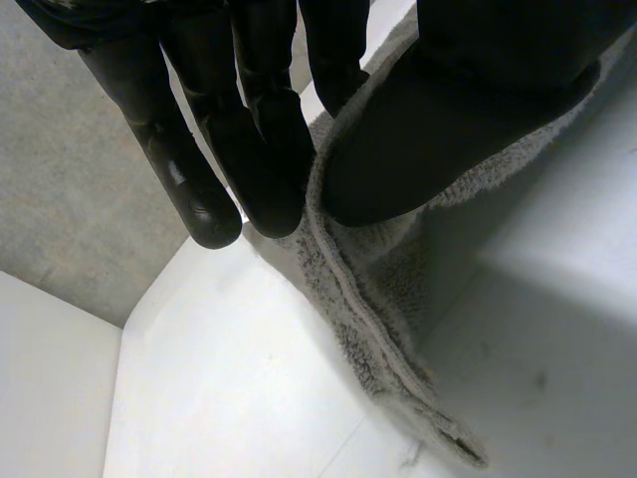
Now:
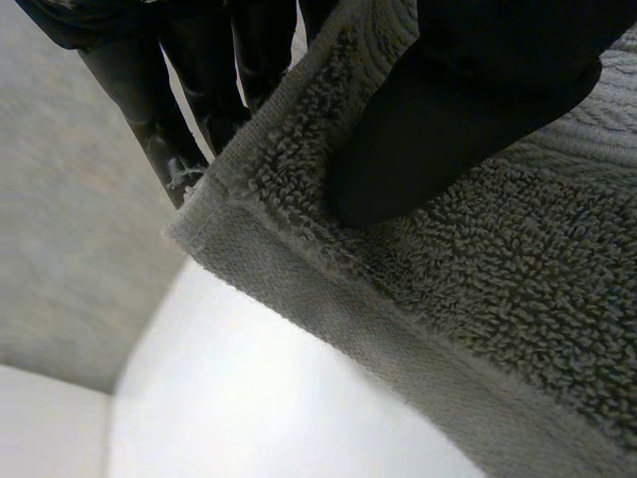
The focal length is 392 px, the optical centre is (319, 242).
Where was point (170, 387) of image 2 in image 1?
[174, 317]
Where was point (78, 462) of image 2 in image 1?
[95, 368]
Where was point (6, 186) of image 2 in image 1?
[61, 146]
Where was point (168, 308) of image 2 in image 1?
[177, 262]
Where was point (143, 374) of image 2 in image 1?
[152, 311]
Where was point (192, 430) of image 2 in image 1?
[190, 340]
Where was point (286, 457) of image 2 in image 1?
[251, 343]
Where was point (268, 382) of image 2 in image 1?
[247, 305]
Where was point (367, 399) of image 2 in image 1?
[303, 306]
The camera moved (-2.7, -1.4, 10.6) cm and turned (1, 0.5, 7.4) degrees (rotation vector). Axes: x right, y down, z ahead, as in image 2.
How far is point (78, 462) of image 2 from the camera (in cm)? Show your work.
Match in image 1: (95, 368)
Lens distortion: small
With the camera's turn undone = (95, 368) rotated by (-1, -0.5, -7.4) degrees = (108, 405)
Disparity in y = 405 - 462 = -57 px
Pixels from centre = 405 - 242 = 163 px
Depth = (focal length * move down - pixels from centre * move ahead) / disparity = (392 * (-1.4) - 163 * 10.6) / (-57) = (-548.8 - 1727.8) / (-57) = -2276.6 / (-57) = 39.9 cm
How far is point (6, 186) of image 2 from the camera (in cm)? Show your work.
Match in image 1: (61, 146)
Lens distortion: small
With the camera's turn undone = (61, 146) rotated by (-1, -0.5, -7.4) degrees = (47, 187)
Disparity in x = 47 - 6 = 41 px
Pixels from centre = 47 - 319 = -272 px
Depth = (focal length * move right - pixels from centre * move ahead) / disparity = (392 * (-2.7) - (-272) * 10.6) / 41 = (-1058.4 - (-2883.2)) / 41 = 1824.8 / 41 = 44.5 cm
